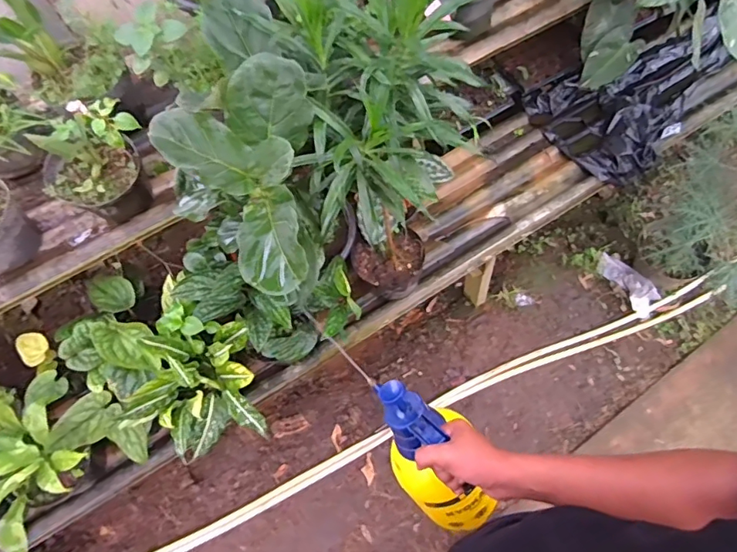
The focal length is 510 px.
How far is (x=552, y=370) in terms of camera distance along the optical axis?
1.636 meters

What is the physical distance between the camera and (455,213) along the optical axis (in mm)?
1454

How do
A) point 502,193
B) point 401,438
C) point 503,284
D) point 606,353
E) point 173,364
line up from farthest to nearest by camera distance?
point 503,284, point 606,353, point 502,193, point 173,364, point 401,438

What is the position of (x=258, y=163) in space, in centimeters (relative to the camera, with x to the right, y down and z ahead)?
(-17.9, -18.5, 85.4)

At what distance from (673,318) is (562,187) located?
0.631 m

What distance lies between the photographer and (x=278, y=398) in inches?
69.95

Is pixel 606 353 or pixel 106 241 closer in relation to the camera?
pixel 106 241

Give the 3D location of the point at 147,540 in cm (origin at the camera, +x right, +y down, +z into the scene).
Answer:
(-65.9, 79.9, 159.5)

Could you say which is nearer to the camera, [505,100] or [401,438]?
[401,438]

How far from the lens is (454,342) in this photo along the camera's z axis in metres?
1.717

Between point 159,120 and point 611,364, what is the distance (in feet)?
4.880

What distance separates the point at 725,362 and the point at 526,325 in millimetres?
722

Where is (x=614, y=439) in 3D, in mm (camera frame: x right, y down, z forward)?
(765, 509, 1502)

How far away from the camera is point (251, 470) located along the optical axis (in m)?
1.645

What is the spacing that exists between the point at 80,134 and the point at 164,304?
38.2 centimetres

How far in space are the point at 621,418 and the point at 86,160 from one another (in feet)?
5.228

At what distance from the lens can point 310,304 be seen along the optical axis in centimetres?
119.6

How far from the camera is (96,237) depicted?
45.47 inches

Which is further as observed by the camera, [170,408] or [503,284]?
[503,284]

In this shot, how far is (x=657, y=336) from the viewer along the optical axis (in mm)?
1638

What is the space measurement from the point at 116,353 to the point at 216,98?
61.4cm

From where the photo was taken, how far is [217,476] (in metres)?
1.654

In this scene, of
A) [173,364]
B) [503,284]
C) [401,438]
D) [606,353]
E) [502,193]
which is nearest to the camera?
[401,438]
